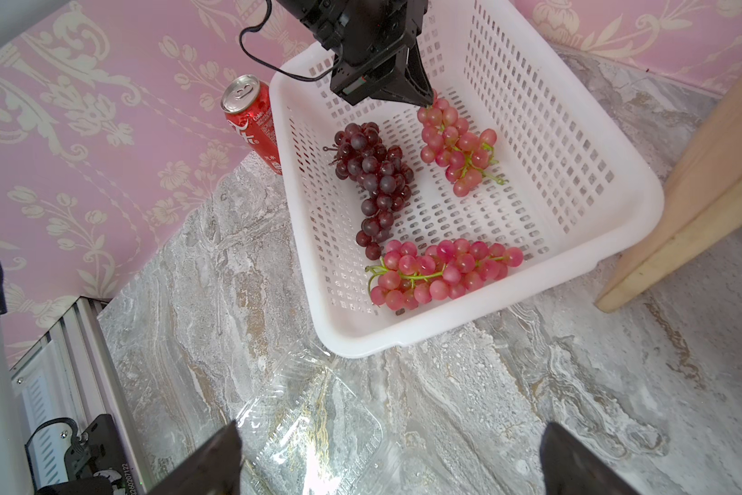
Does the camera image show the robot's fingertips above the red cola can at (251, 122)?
No.
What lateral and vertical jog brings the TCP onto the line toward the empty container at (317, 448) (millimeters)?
71 mm to the left, 209 mm down.
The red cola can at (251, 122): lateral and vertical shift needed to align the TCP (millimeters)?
163 mm to the left, 69 mm up.
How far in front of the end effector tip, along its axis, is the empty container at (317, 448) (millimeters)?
141 mm.
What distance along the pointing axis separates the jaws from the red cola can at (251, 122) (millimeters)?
334 mm.
